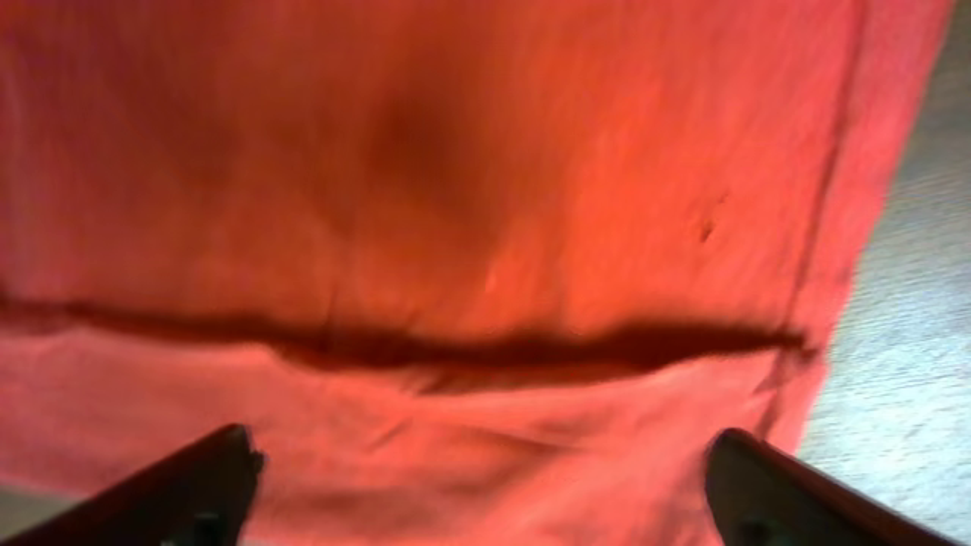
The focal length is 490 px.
**Question:** What's the remaining forward stroke to the cloth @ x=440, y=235?
**Answer:** Approx. 8.8 centimeters

**Question:** Left or right of the gripper: the cloth?
**Answer:** Left

**Question:** In this camera frame, is the cloth above or below where the gripper is pointing, i.e. should it move up or down?
**Answer:** Up

